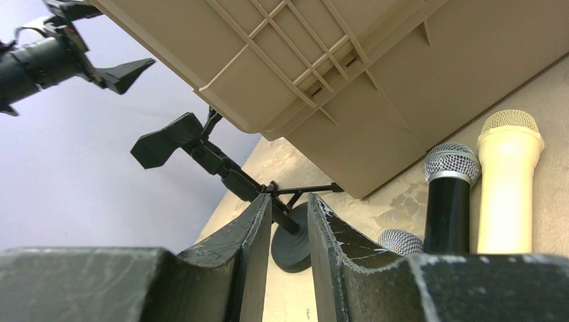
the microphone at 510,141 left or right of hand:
right
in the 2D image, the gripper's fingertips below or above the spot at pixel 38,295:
above
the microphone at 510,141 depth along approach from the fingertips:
10 centimeters
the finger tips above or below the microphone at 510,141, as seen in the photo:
below
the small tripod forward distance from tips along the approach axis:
16 centimeters
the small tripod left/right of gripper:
left
